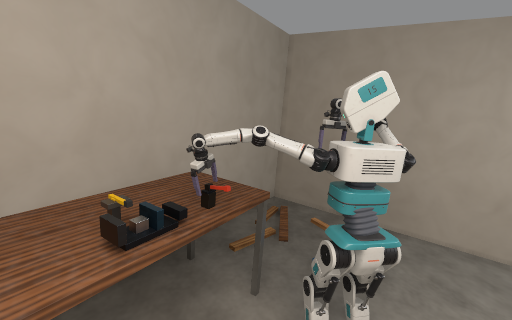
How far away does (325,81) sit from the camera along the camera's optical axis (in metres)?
3.30

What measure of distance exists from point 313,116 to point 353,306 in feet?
8.23

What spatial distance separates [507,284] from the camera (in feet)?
7.43

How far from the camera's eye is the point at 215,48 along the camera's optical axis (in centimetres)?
233.2

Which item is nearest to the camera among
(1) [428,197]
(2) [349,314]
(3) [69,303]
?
(3) [69,303]

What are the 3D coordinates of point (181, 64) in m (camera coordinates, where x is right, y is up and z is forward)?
(-0.612, 0.785, 2.044)

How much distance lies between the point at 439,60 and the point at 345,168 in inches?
95.20

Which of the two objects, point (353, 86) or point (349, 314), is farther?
point (349, 314)

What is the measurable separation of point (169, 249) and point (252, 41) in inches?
96.73

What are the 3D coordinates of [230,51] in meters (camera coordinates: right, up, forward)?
(-0.258, 1.097, 2.514)

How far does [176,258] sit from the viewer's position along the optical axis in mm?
2258

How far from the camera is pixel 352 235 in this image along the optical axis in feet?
3.89

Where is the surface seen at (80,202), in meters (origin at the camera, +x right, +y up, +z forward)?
(-0.962, -0.233, 1.364)

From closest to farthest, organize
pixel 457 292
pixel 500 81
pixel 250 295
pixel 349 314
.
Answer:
1. pixel 349 314
2. pixel 250 295
3. pixel 457 292
4. pixel 500 81

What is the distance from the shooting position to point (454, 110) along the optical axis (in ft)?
8.63

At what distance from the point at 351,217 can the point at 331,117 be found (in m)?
0.57

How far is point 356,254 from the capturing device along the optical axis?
117.9 centimetres

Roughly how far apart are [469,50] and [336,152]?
245.1 cm

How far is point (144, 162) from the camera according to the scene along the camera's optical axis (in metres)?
1.92

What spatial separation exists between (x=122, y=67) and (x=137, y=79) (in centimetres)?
12.3

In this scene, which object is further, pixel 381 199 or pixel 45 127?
pixel 45 127

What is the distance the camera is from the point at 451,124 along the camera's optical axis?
2.66 meters

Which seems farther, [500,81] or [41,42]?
[500,81]
